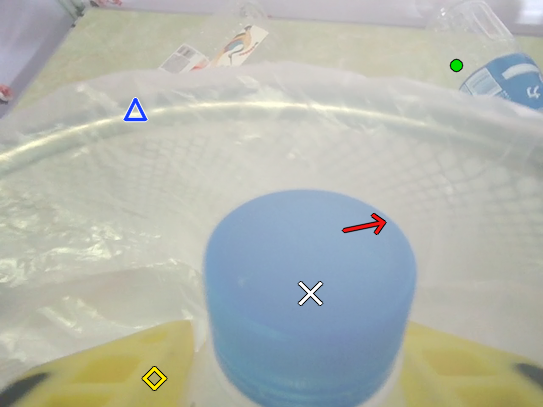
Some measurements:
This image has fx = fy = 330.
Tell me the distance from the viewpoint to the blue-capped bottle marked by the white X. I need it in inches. Roughly 2.2 in.
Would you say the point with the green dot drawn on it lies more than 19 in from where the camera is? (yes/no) no
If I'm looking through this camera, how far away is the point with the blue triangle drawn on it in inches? I'd say 2.8 in.
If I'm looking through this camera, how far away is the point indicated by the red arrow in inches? About 2.5 in.
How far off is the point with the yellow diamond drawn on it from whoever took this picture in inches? Its depth is about 2.5 in.
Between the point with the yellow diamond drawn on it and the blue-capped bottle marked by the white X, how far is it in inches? About 1.4 in, straight-line.
